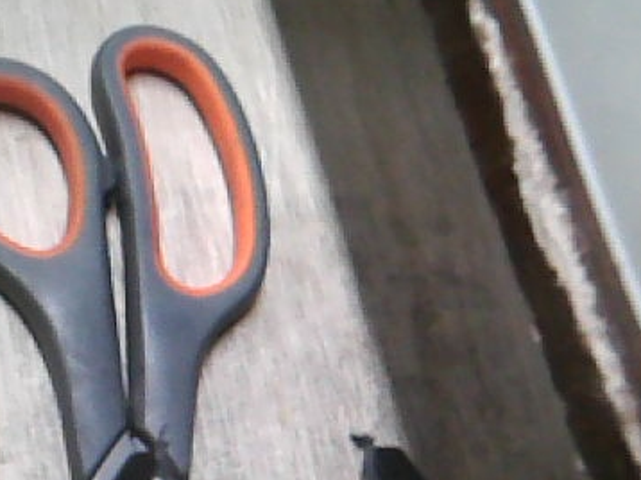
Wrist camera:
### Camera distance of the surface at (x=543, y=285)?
13.9 centimetres

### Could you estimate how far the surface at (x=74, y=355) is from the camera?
17.1 centimetres

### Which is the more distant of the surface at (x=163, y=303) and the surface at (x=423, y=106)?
the surface at (x=423, y=106)

